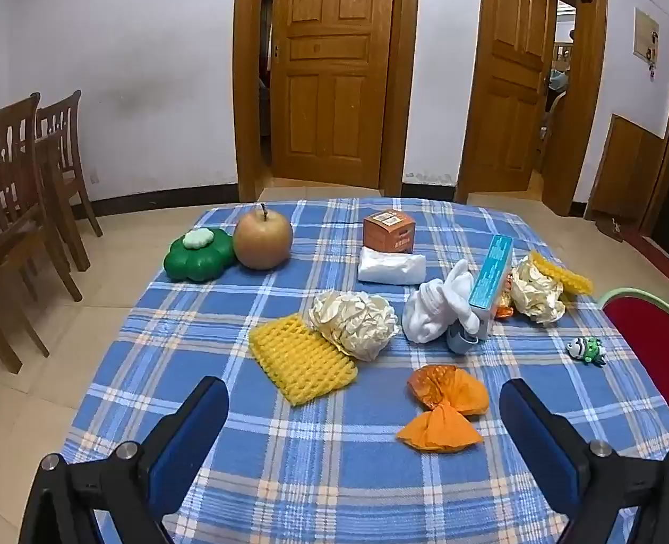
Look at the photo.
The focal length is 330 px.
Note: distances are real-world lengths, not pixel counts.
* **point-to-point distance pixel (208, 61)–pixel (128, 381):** 180.7 cm.
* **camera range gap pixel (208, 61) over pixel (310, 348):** 117.8 cm.
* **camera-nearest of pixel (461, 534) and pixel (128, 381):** Pixel (461, 534).
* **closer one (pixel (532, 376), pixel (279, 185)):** Pixel (532, 376).
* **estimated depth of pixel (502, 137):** 199.5 cm.
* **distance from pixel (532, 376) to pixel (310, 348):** 19.2 cm.
